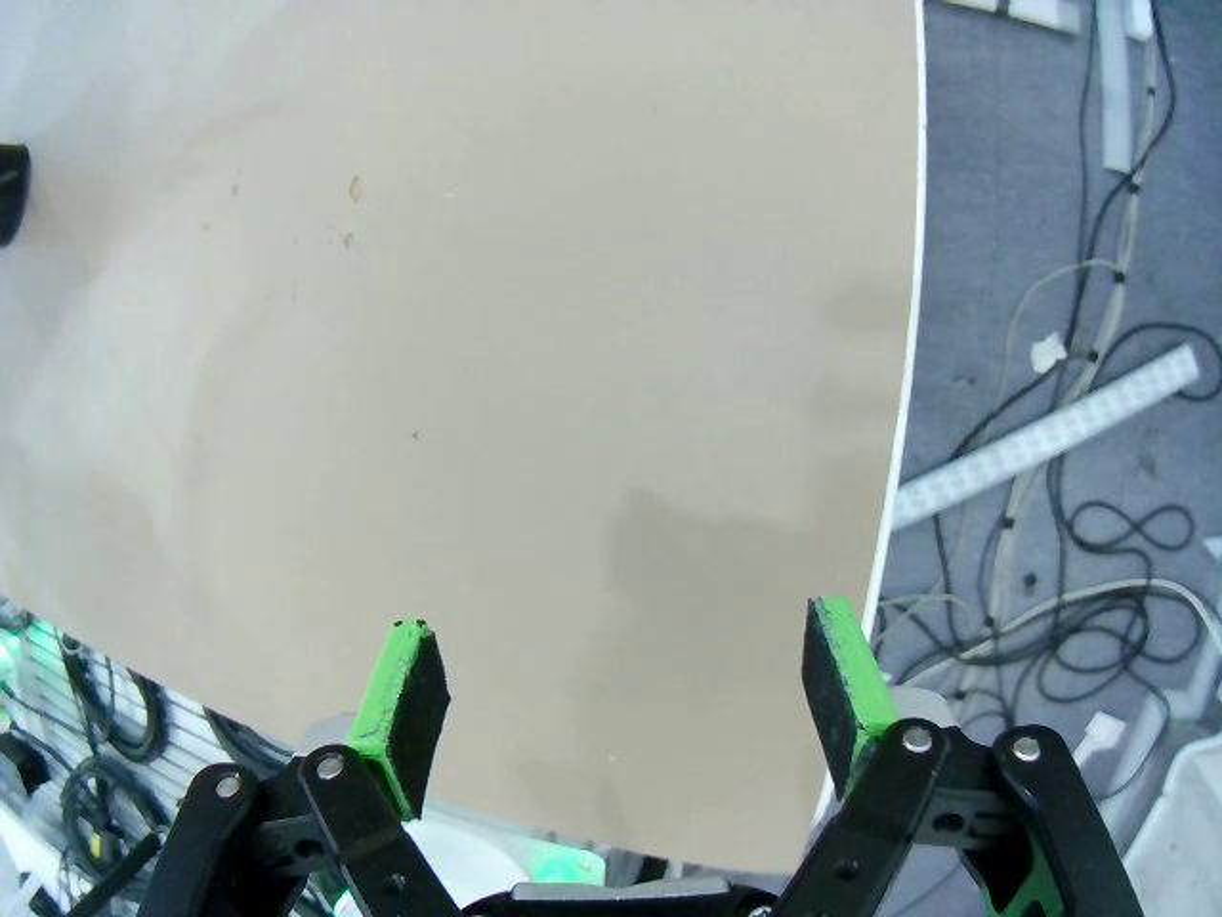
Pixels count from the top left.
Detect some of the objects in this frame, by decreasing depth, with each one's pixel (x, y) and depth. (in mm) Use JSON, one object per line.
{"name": "black cable", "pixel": [1135, 526], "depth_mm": 975}
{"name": "white cable", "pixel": [1196, 604], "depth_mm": 952}
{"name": "black cable", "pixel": [90, 797], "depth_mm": 628}
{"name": "black cable", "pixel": [146, 746], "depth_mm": 584}
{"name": "black cable", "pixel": [245, 746], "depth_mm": 537}

